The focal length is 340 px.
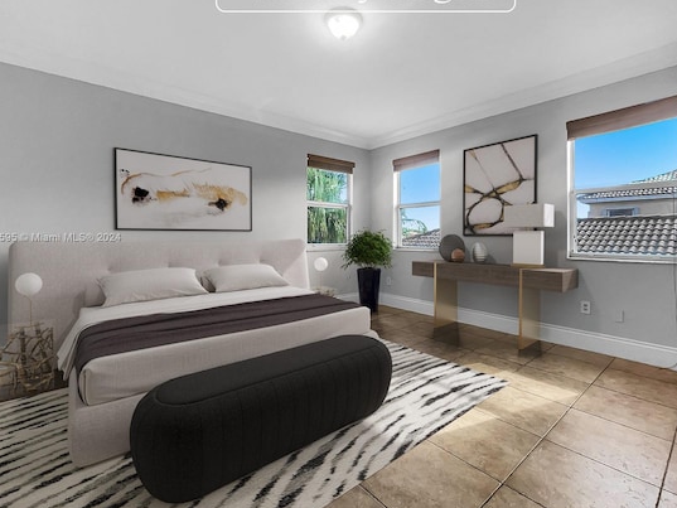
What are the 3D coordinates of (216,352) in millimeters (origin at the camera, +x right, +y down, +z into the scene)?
(-634, 512, 1883)

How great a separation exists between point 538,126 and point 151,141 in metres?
3.90

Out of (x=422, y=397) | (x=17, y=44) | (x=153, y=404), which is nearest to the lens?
(x=153, y=404)

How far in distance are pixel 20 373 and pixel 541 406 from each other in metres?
3.48

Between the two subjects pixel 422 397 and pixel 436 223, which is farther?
pixel 436 223

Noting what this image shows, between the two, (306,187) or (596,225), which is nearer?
(596,225)

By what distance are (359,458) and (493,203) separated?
304 centimetres

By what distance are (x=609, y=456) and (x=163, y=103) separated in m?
4.40

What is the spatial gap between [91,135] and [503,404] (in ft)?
13.0

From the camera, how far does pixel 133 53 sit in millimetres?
2844

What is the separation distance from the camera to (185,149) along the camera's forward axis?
3.66 meters

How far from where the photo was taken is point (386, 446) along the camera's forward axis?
1.79 meters

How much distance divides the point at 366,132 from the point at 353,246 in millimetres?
1644

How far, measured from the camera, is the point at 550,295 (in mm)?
3292

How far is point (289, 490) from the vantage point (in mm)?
1516

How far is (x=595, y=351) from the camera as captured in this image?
3.00 meters

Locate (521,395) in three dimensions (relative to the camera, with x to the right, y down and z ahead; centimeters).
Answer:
(126, 96, 229)

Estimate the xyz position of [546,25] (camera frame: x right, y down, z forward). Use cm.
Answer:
(147, -161, 222)

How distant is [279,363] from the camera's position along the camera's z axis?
172 centimetres

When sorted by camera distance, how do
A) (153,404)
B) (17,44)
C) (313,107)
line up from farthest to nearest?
(313,107), (17,44), (153,404)

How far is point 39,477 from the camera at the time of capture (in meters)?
1.67

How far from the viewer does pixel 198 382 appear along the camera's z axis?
1.56m
